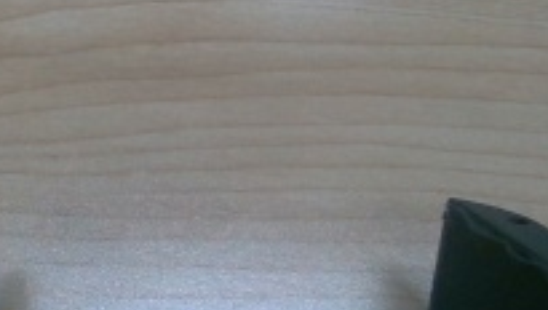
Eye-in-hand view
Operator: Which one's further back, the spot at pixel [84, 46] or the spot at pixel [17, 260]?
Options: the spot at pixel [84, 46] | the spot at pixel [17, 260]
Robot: the spot at pixel [84, 46]
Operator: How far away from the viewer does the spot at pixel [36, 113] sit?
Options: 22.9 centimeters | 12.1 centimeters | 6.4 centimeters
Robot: 12.1 centimeters
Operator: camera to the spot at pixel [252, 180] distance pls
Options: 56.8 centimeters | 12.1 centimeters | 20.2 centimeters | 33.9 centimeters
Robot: 12.1 centimeters
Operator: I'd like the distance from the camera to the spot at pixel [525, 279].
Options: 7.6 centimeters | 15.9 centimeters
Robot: 7.6 centimeters
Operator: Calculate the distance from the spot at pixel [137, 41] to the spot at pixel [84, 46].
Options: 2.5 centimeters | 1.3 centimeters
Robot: 1.3 centimeters
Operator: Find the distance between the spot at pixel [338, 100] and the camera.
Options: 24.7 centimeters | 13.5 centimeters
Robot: 13.5 centimeters
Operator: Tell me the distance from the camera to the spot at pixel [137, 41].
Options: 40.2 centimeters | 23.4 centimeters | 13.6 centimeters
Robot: 13.6 centimeters
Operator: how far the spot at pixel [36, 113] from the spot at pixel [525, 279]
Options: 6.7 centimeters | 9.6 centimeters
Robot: 9.6 centimeters
